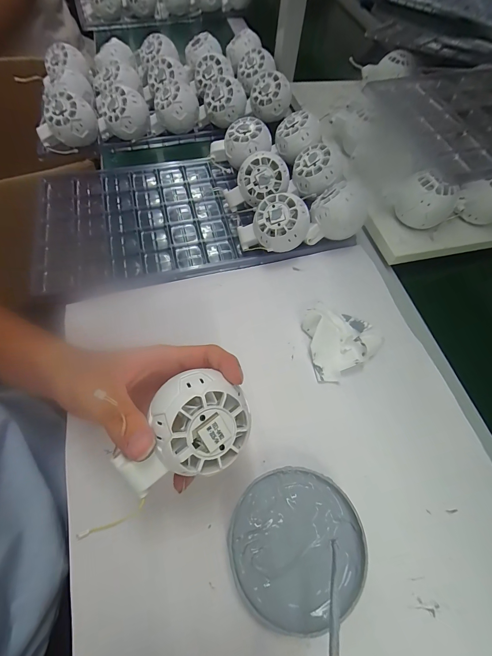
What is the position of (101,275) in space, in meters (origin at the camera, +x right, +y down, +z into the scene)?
(-0.169, -0.061, 0.339)

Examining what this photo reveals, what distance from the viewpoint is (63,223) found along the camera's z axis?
1.215 ft

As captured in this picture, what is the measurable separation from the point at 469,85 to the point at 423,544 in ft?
1.84

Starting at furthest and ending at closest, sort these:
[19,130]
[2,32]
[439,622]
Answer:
[2,32]
[19,130]
[439,622]

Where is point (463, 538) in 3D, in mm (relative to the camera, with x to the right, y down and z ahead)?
(175, 170, 235)

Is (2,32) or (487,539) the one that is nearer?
(487,539)

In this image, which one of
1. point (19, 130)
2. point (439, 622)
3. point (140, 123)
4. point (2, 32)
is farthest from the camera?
point (2, 32)

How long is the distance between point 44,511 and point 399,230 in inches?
19.22

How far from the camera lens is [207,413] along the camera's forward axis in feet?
0.54

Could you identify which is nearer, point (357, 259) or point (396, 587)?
point (396, 587)

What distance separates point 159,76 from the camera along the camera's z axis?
1.423ft

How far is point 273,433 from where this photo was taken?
0.27 metres

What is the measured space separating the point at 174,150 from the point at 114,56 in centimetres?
16.6

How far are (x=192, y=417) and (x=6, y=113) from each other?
79.2 cm

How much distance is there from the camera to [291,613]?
19.9 cm

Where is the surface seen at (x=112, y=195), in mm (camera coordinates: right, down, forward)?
(-180, -178, 393)

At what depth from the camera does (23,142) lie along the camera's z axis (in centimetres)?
63.0

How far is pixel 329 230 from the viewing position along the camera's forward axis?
1.120 feet

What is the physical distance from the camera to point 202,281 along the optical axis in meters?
0.34

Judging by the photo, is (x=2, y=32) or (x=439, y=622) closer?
(x=439, y=622)

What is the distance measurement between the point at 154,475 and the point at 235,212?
0.32m

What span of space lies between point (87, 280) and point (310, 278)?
0.26 meters

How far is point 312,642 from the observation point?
0.21 metres
